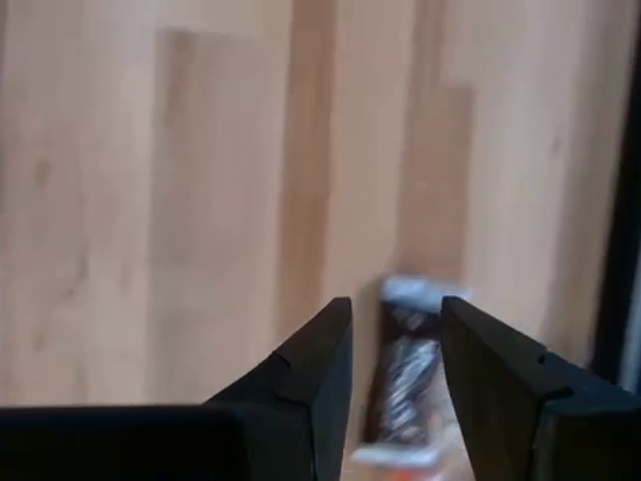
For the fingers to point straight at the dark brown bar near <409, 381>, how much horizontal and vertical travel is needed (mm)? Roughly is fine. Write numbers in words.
Right: seven millimetres / down: fifty-five millimetres
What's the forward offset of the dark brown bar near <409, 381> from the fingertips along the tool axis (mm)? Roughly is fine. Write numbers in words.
Forty-three millimetres
